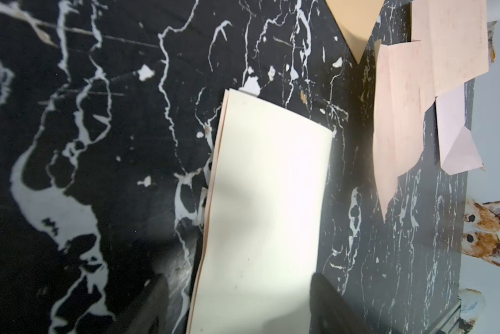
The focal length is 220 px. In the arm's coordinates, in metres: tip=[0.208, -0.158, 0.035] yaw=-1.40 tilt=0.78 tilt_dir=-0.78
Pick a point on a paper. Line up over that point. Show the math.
Paper: pixel (250, 315)
Where the gripper would land: (209, 262)
Error right in the picture ≈ 0.028 m
Error up in the picture ≈ -0.039 m
Picture right, in the arm's axes = (cos(yaw), sin(yaw)) = (cos(-1.40), sin(-1.40)) = (0.170, -0.985)
Picture up, in the arm's axes = (-sin(yaw), cos(yaw)) = (0.985, 0.170)
Move = error right × picture right + error up × picture up = 0.028 × (0.170, -0.985) + (-0.039) × (0.985, 0.170) = (-0.034, -0.034) m
New position = tip + move = (0.208, -0.158) + (-0.034, -0.034) = (0.174, -0.192) m
Distance to move = √((-0.034)² + (-0.034)²) = 0.048 m
Lined up to begin with (within 0.02 m)? 0.048 ≥ 0.02, so no
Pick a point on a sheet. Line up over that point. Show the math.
Sheet: pixel (449, 12)
Where the gripper would land: (209, 262)
Error right in the picture ≈ 0.384 m
Error up in the picture ≈ 0.233 m
Picture right, in the arm's axes = (cos(yaw), sin(yaw)) = (cos(-1.40), sin(-1.40)) = (0.170, -0.985)
Picture up, in the arm's axes = (-sin(yaw), cos(yaw)) = (0.985, 0.170)
Move = error right × picture right + error up × picture up = 0.384 × (0.170, -0.985) + 0.233 × (0.985, 0.170) = (0.295, -0.339) m
New position = tip + move = (0.208, -0.158) + (0.295, -0.339) = (0.503, -0.497) m
Distance to move = √(0.295² + (-0.339)²) = 0.449 m
Lined up to begin with (within 0.02 m)? 0.449 ≥ 0.02, so no
